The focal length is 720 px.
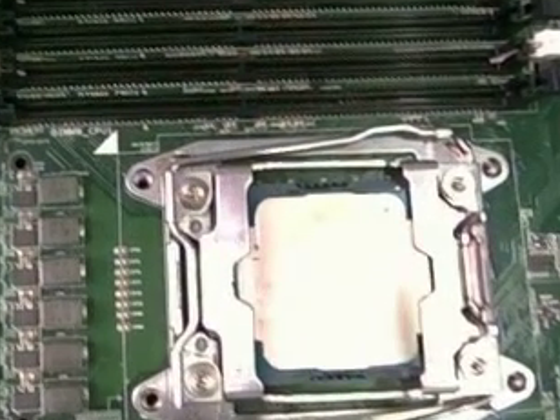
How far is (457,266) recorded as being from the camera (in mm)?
196

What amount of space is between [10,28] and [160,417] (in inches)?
4.17

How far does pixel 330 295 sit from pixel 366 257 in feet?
0.045

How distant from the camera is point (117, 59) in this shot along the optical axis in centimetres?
18.9

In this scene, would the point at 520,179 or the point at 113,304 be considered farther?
the point at 520,179

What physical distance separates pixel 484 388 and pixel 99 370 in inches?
3.84

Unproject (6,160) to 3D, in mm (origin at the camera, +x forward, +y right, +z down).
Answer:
(182, -72, -13)

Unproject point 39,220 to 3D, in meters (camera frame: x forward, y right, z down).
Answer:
(0.177, -0.061, 0.003)

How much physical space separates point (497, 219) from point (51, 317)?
12.1 centimetres

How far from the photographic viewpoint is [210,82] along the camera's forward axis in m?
0.195

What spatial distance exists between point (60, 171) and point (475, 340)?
0.379 feet

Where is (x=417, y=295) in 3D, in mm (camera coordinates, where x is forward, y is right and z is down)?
(192, 34, 22)

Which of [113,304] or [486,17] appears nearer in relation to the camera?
[113,304]

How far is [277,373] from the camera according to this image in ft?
0.609

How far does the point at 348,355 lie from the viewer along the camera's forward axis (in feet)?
0.608

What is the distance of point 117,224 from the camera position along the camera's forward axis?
0.186 m

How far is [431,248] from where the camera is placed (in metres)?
0.194

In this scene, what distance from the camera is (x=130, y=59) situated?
0.190m

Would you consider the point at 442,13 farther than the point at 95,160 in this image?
Yes

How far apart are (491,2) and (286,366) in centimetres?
11.6

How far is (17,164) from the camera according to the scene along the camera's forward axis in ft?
0.600
